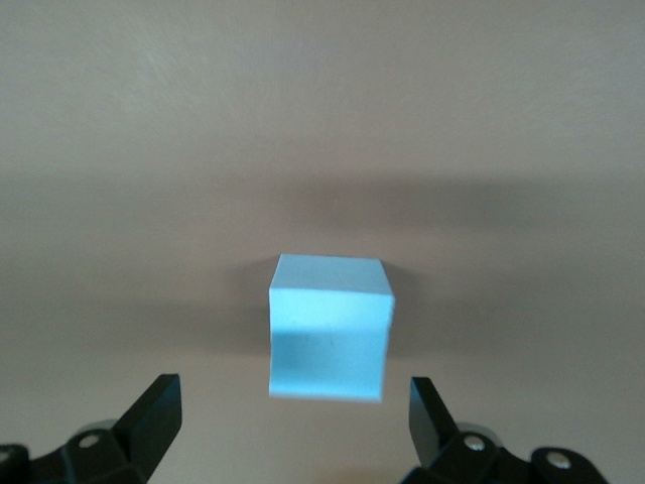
Along the camera's viewing axis, the blue block at [330, 326] is one hundred ninety-five millimetres out.
The estimated distance from the blue block at [330, 326] to the point at [284, 117] is one hundred nineteen millimetres.
Measured in 3D, the distance from the point at [120, 393] to the point at [52, 164] is one hundred sixty millimetres.
Along the camera's viewing axis, the point at [211, 226] is two hundred forty millimetres out.
The 3D distance between the point at [211, 226] and the point at [395, 416] comes to one hundred eighty-five millimetres.
Of the point at [284, 117] and the point at [120, 393], the shallower in depth is the point at [284, 117].
